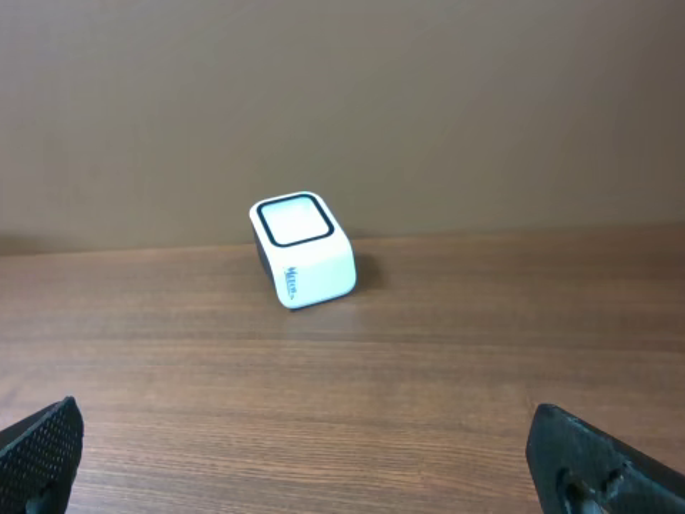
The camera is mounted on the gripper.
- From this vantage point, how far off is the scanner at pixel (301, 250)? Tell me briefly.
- Somewhere near 483 mm.
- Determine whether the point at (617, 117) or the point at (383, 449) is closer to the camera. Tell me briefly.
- The point at (383, 449) sits closer.
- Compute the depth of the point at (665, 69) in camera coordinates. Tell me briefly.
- 511 mm from the camera.
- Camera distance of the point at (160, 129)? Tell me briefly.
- 597 mm from the camera.
